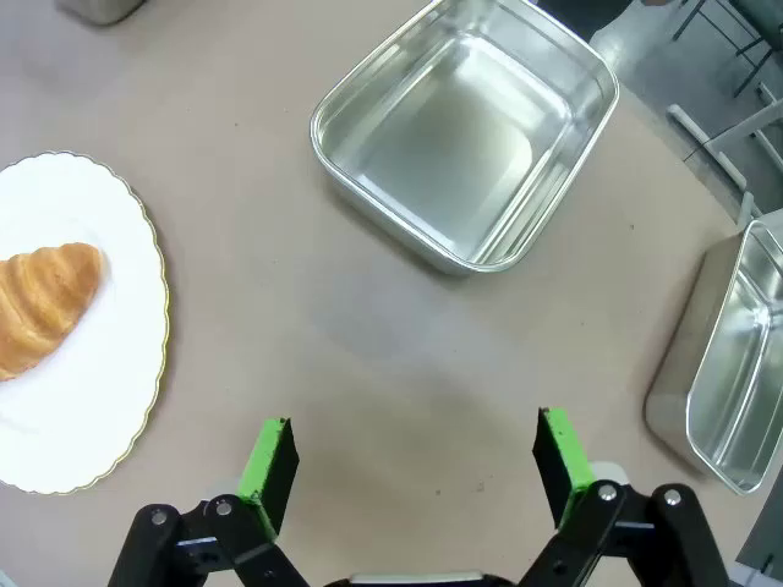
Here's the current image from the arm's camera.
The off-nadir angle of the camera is 11°.
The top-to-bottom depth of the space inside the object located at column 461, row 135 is 0.053 m.
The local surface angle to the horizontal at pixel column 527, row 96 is 6°.
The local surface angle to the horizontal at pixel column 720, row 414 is 2°.
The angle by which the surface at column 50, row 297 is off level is 20°.
